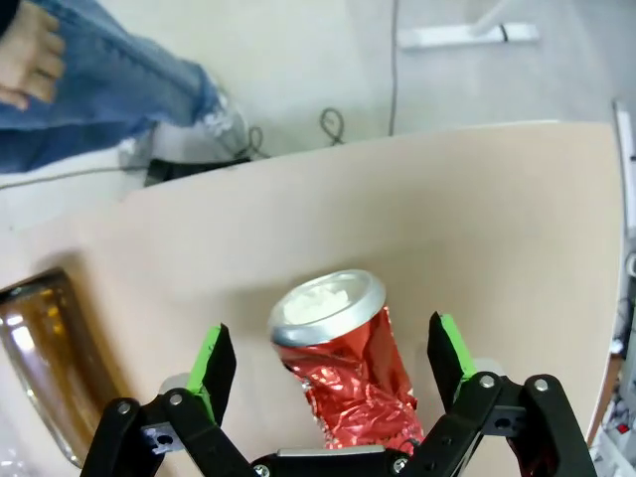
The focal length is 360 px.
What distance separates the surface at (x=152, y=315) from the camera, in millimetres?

Estimated at 177 millimeters.

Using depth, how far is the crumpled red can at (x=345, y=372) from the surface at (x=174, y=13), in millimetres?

1202 millimeters or so.

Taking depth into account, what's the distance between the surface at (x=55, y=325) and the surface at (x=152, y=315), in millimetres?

About 54 millimeters.

